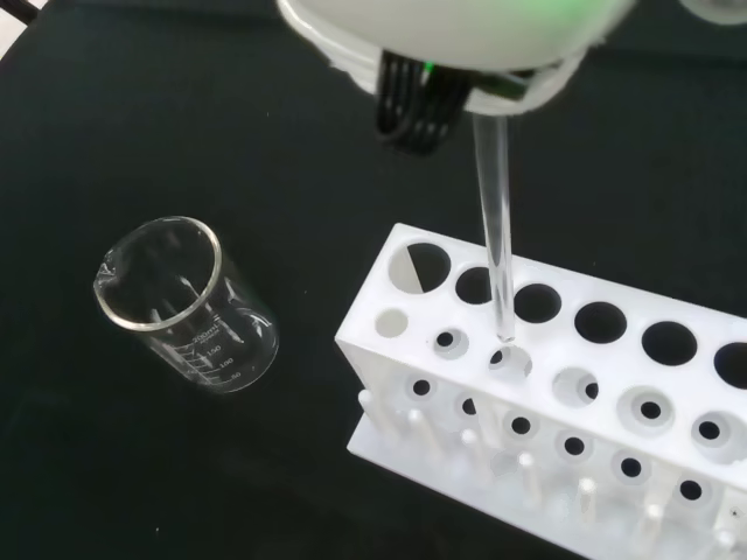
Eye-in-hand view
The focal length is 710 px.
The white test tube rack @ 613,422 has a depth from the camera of 11.5 in.
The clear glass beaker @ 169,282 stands 3.8 in high.
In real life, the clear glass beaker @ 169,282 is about 4.5 in long.
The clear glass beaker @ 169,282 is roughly 2.4 in across.
